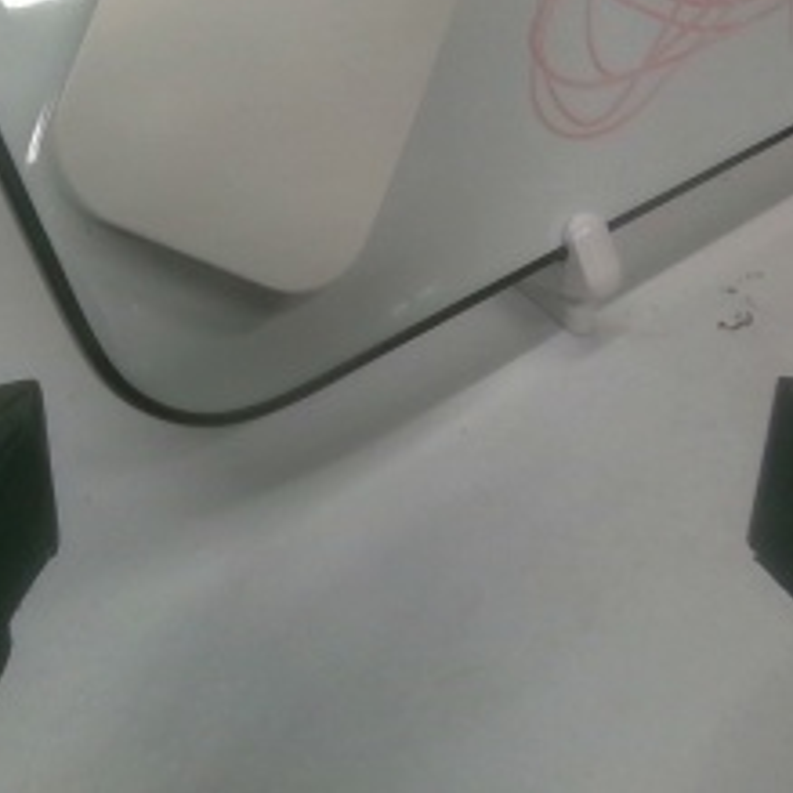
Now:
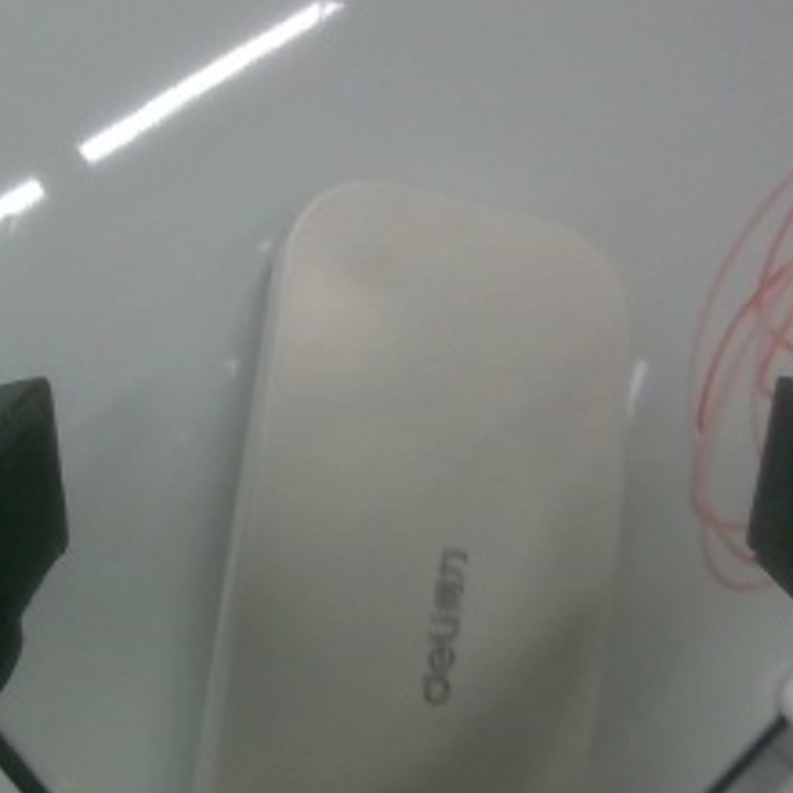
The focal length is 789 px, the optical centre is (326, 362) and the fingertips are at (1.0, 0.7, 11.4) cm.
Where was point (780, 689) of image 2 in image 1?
[567, 222]
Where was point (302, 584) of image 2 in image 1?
out of view
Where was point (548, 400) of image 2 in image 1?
out of view
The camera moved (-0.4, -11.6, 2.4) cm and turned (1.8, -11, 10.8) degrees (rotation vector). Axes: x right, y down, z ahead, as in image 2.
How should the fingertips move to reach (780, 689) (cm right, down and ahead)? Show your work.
In image 1: (567, 222)
Lens distortion: small
Without the rotation = (567, 222) rotated by (-1.8, 11, -10.8) degrees = (710, 177)
Parallax in y = 177 - 689 = -512 px
Pixels from centre = 177 - 362 = -185 px
Depth = (focal length · move down - pixels from centre · move ahead) / parallax = (789 · (-11.6) - (-185) · 2.4) / (-512) = (-9152.4 - (-444)) / (-512) = -8708.4 / (-512) = 17.0 cm
Right of the camera = (x - centre x) · depth / focal length = (780 - 326) · 17.0 / 789 = 9.8 cm
Down from the camera = (y - centre y) · depth / focal length = (689 - 362) · 17.0 / 789 = 7.0 cm
Offset = (right, down, depth) - fingertips = (9.8, 7.0, 17.0) - (1.0, 0.7, 11.4) = (8.8, 6.3, 5.6) cm
Between the fingers? no
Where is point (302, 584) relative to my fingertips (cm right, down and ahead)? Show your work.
In image 1: out of view, so can't triangulate
Depth by eye ≈ 12.7 cm
Right of the camera = (x - centre x) · depth / focal length = (302 - 326) · 12.7 / 789 = -0.4 cm
Down from the camera = (y - centre y) · depth / focal length = (584 - 362) · 12.7 / 789 = 3.6 cm
Offset = (right, down, depth) - fingertips = (-0.4, 3.6, 12.7) - (1.0, 0.7, 11.4) = (-1.4, 2.9, 1.3) cm
Between the fingers? no
